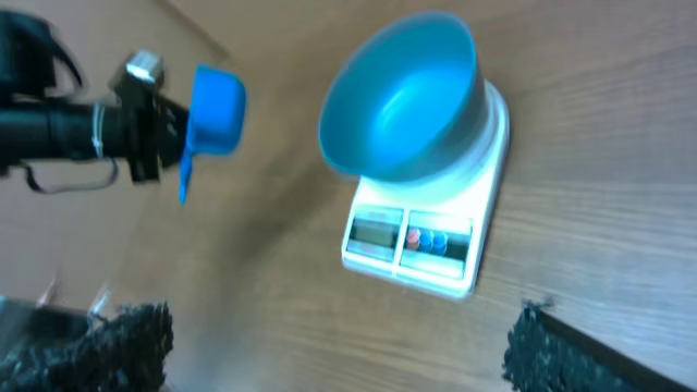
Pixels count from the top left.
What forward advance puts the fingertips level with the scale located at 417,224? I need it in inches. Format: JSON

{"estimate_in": 9}

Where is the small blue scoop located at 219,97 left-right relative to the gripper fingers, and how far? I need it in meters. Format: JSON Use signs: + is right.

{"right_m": -0.12}

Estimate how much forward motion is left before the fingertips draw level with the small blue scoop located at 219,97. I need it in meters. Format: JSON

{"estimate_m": 0.27}

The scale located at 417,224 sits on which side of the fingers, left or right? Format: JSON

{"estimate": "right"}

